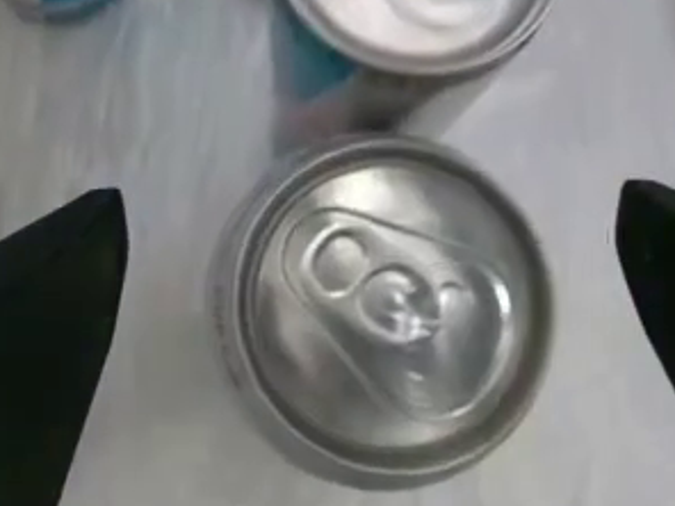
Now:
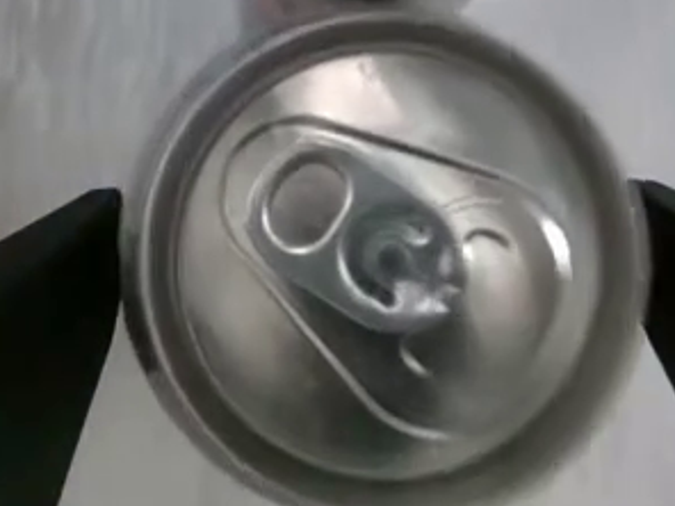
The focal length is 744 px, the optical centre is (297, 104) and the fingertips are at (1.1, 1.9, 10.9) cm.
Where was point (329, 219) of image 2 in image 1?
[354, 275]
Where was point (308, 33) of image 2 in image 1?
[339, 153]
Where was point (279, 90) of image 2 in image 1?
[320, 189]
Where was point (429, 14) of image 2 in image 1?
[419, 142]
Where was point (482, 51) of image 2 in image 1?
[452, 167]
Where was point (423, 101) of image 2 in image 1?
[415, 198]
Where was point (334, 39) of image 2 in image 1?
[356, 158]
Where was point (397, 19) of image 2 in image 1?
[398, 146]
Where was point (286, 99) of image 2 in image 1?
[324, 195]
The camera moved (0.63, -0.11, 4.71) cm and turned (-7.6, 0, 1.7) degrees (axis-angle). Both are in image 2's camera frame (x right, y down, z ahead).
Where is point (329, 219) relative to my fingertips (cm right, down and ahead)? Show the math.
Match in image 1: (354, 275)
Lens distortion: small
Corrected for the turn = (354, 275) rotated by (7.6, 0, -1.7) degrees = (356, 172)
Disparity in y = 172 - 219 = -47 px
Pixels from centre = 172 - 104 = 68 px
Depth = (focal length × move down - pixels from centre × move ahead) / disparity = (744 × (-0.11) - 68 × 4.71) / (-47) = (-81.84 - 320.28) / (-47) = -402.12 / (-47) = 8.6 cm
Right of the camera = (x - centre x) × depth / focal length = (329 - 297) × 8.6 / 744 = 0.4 cm
Down from the camera = (y - centre y) × depth / focal length = (219 - 104) × 8.6 / 744 = 1.3 cm
From the fingertips = (right, down, depth) - fingertips = (0.4, 1.3, 8.6) - (1.1, 1.9, 10.9) = (-0.7, -0.6, -2.3) cm
Between the fingers? maybe
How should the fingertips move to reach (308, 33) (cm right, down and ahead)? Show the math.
Match in image 1: (339, 153)
Lens distortion: small
Corrected for the turn = (339, 153) rotated by (7.6, 0, -1.7) degrees = (339, 53)
Disparity in x = 339 - 308 = 31 px
Pixels from centre = 339 - 297 = 42 px
Depth = (focal length × move right - pixels from centre × move ahead) / disparity = (744 × 0.63 - 42 × 4.71) / 31 = (468.72 - 197.82) / 31 = 270.9 / 31 = 8.7 cm
Right of the camera = (x - centre x) × depth / focal length = (308 - 297) × 8.7 / 744 = 0.1 cm
Down from the camera = (y - centre y) × depth / focal length = (33 - 104) × 8.7 / 744 = -0.8 cm
From the fingertips = (right, down, depth) - fingertips = (0.1, -0.8, 8.7) - (1.1, 1.9, 10.9) = (-1.0, -2.7, -2.2) cm
Between the fingers? no
